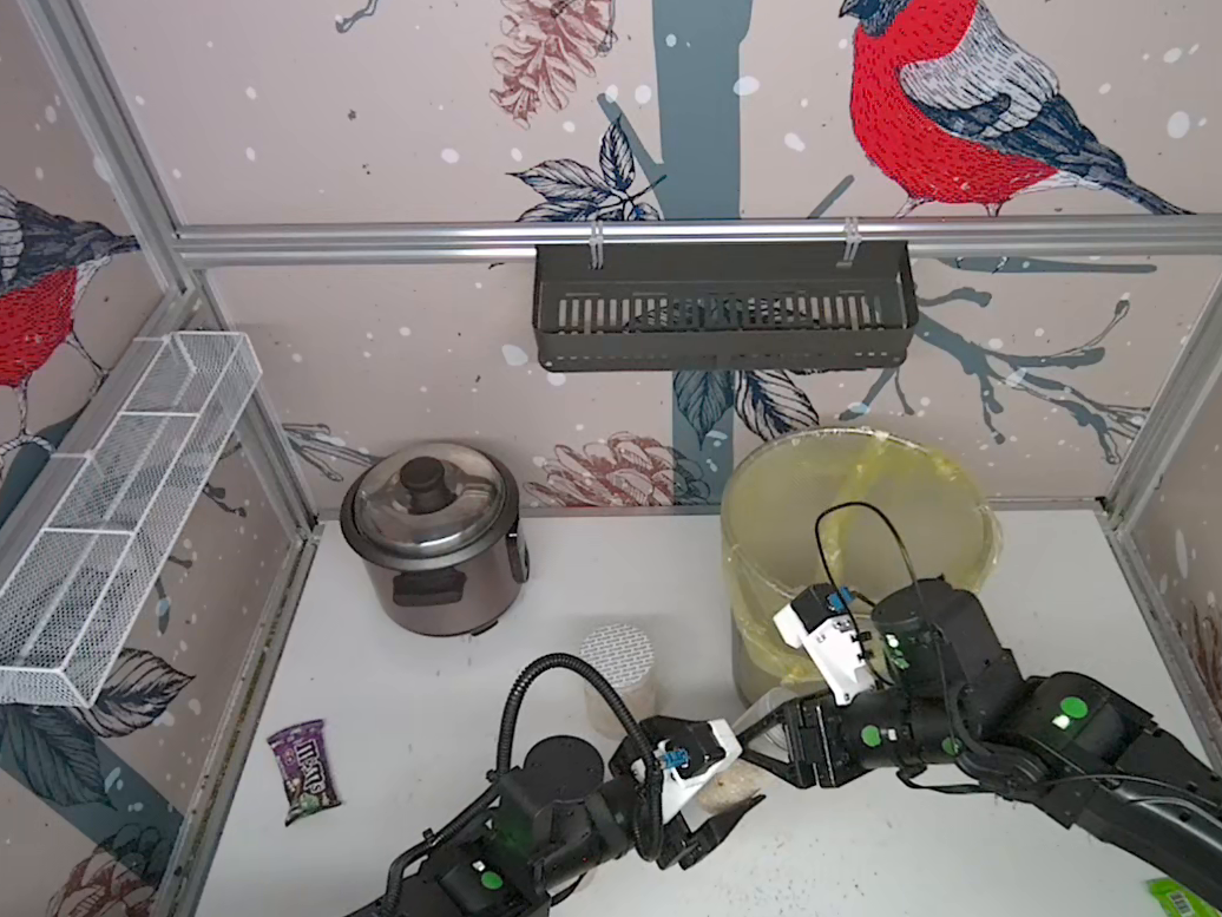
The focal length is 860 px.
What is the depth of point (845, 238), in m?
0.925
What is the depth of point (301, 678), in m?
1.075
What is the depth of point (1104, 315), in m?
1.052
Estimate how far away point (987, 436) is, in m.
1.199
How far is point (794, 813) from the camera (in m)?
0.928
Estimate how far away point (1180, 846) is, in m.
0.470
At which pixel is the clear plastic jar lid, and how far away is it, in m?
(946, 872), 0.899 m
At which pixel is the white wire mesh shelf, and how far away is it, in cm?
(196, 377), 95.1 cm
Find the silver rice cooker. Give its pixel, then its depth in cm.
(434, 525), 98.2 cm
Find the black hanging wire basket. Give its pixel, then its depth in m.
(599, 309), 0.956 m
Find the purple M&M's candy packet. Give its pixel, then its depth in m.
(301, 751), 0.977 m
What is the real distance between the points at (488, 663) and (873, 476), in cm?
52.0
